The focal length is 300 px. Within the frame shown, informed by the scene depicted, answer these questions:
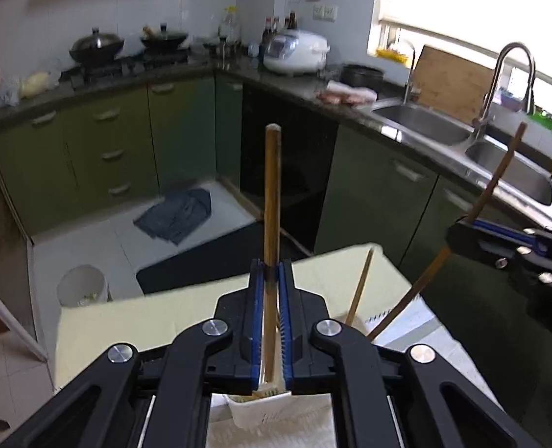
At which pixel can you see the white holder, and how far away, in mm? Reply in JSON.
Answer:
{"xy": [260, 408], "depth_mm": 229}

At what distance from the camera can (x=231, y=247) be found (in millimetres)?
1554

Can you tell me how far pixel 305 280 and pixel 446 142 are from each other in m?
0.788

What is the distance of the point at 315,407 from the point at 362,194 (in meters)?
0.831

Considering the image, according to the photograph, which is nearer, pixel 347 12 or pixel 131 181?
pixel 347 12

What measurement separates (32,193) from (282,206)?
4.395ft

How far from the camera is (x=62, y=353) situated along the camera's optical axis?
1.127ft

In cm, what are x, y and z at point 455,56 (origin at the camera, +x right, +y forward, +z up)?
(80.3, 100.3, 71.7)

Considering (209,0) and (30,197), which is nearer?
(30,197)

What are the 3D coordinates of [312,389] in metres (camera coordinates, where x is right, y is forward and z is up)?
(0.010, 0.072, -0.045)

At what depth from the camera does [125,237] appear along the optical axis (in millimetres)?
1528

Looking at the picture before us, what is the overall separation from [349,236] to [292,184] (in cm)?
35.9

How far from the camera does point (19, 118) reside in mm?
943

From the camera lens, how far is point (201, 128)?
5.471 feet

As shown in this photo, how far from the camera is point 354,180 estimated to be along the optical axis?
3.416 feet

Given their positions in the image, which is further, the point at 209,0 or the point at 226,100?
the point at 209,0

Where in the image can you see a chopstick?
(272, 193)

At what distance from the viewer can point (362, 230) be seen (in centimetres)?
110.6

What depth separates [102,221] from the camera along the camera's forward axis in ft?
5.225
